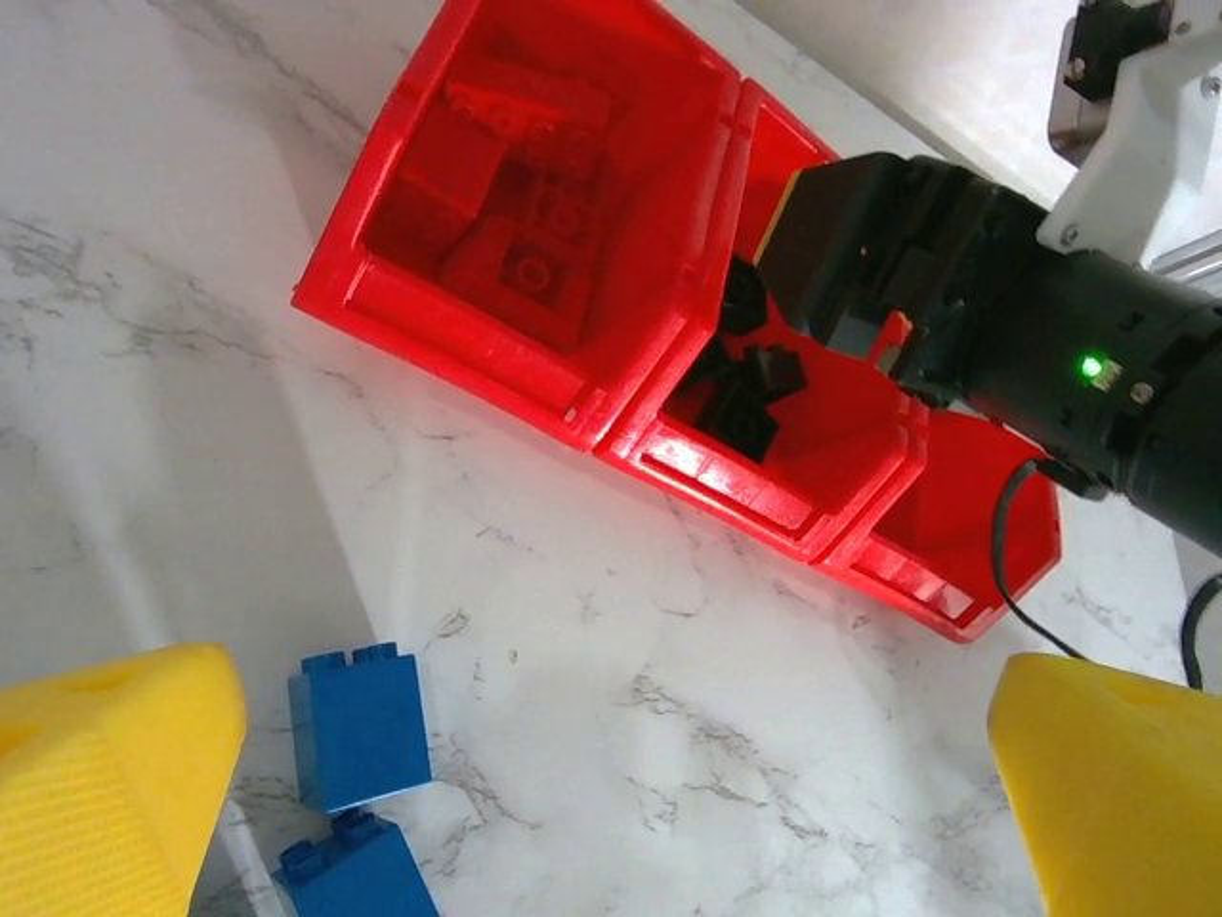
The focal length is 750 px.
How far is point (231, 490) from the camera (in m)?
0.24
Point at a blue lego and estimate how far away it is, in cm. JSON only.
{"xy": [358, 715], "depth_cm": 21.6}
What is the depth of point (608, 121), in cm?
30.4
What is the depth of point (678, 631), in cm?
32.5
